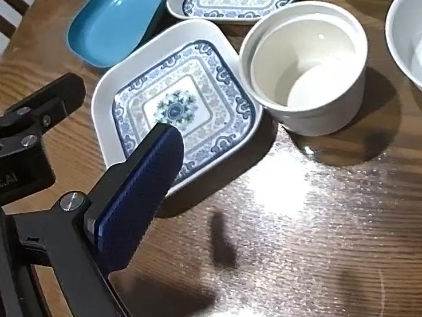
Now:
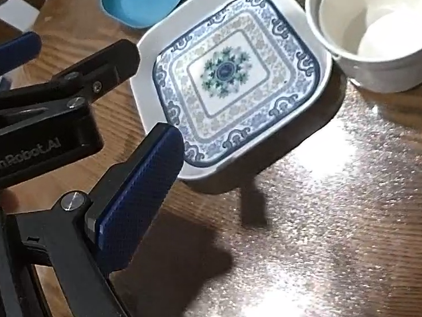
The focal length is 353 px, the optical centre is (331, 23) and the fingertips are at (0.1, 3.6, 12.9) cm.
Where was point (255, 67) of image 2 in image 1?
[200, 109]
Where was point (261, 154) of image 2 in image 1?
[203, 185]
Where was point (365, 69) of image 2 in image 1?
[288, 116]
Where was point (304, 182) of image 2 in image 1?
[240, 210]
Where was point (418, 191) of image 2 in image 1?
[336, 221]
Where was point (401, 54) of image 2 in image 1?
[313, 107]
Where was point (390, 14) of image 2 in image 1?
[318, 65]
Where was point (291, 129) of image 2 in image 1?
[229, 164]
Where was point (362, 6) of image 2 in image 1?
[294, 58]
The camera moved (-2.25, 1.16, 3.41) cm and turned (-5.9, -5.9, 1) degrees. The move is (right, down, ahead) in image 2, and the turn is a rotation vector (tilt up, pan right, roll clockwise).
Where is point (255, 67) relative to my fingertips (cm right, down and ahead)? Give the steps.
In image 1: (200, 109)
Lens distortion: too large to triangulate
Depth by eye ≈ 25.4 cm
Right of the camera = (x - centre x) · depth / focal length = (255 - 331) · 25.4 / 353 = -5.5 cm
Down from the camera = (y - centre y) · depth / focal length = (67 - 23) · 25.4 / 353 = 3.2 cm
From the fingertips = (right, down, depth) - fingertips = (-5.5, 3.2, 25.4) - (0.1, 3.6, 12.9) = (-5.6, -0.4, 12.5) cm
Between the fingers? no
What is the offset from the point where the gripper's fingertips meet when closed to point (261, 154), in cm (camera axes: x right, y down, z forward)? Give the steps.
In image 1: (203, 185)
Lens distortion: too large to triangulate
Depth by eye ≈ 21.7 cm
Right of the camera ≈ -4.6 cm
Down from the camera ≈ 8.6 cm
From the fingertips = (right, down, depth) - fingertips = (-4.6, 8.6, 21.7) - (0.1, 3.6, 12.9) = (-4.7, 5.0, 8.8) cm
Between the fingers? no
